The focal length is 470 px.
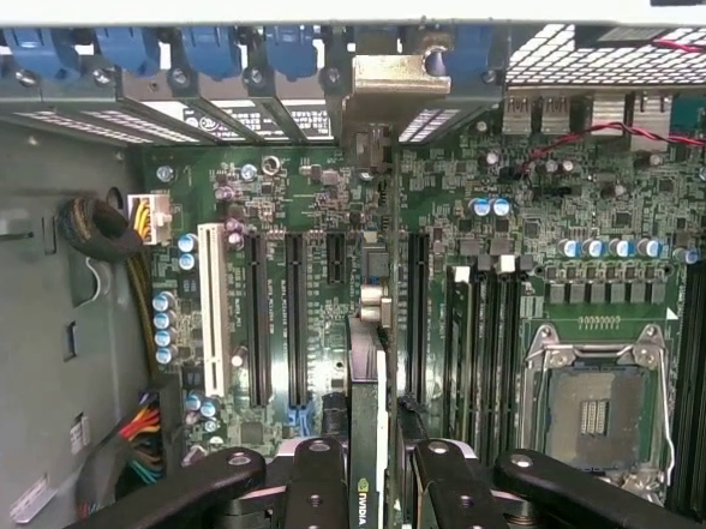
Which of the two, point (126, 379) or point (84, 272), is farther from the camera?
point (126, 379)

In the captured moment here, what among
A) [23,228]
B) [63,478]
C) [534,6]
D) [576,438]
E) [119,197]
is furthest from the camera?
[576,438]

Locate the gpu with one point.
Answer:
[366, 382]

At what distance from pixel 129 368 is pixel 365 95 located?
183 millimetres

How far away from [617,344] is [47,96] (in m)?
0.264

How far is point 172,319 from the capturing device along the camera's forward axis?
24.0cm

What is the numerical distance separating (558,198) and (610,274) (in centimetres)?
4.8

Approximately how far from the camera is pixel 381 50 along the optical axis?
0.383ft

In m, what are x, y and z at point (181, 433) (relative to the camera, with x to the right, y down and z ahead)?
(-0.088, 0.087, 0.242)

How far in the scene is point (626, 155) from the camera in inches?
9.20

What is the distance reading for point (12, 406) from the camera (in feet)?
0.500

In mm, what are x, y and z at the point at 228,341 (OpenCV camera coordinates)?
(-63, 39, 241)

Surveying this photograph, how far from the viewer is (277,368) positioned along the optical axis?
246 millimetres

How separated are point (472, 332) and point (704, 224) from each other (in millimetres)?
130

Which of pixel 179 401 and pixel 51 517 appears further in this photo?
pixel 179 401

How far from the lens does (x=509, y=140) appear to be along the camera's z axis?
0.754 ft

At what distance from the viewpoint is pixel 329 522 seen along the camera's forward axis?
0.259ft

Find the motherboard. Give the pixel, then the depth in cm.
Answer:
(531, 198), 23.6 cm

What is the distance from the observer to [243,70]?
122 mm
